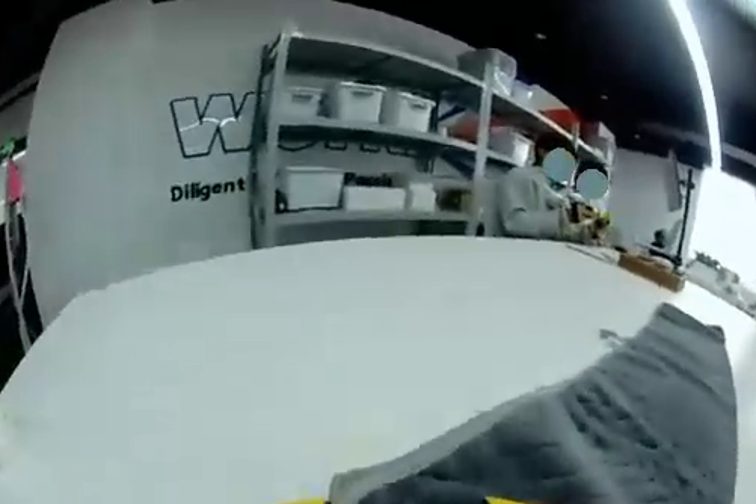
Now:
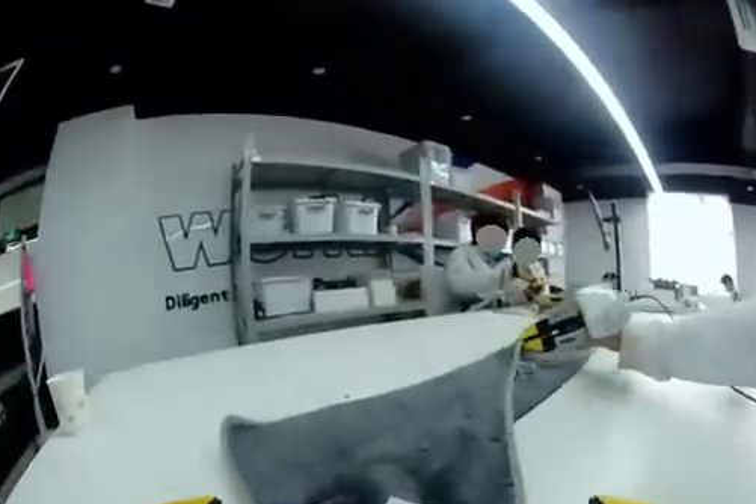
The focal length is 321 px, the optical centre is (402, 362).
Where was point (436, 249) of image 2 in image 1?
[488, 162]
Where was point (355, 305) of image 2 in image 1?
[389, 206]
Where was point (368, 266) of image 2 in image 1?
[408, 167]
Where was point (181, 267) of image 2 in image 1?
[192, 154]
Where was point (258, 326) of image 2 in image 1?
[278, 220]
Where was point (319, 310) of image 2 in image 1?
[348, 207]
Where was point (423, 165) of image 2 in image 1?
[487, 71]
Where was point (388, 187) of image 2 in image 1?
[443, 89]
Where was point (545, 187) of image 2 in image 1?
[601, 126]
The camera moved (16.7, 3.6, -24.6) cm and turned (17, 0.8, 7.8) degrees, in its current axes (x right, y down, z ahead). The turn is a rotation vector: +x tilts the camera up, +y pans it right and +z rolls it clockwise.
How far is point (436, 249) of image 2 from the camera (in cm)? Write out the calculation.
Match in image 1: (488, 162)
Lens distortion: too large to triangulate
Depth ~ 320.8 cm
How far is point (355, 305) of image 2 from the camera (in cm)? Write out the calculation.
Match in image 1: (389, 206)
Lens distortion: too large to triangulate
Depth ~ 257.7 cm
